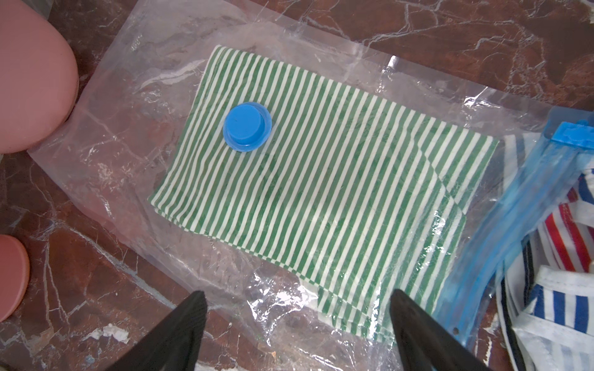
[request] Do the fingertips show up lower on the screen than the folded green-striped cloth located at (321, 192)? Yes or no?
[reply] Yes
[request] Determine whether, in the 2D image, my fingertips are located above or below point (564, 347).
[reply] Above
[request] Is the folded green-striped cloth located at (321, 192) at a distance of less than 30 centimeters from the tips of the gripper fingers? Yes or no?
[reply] Yes
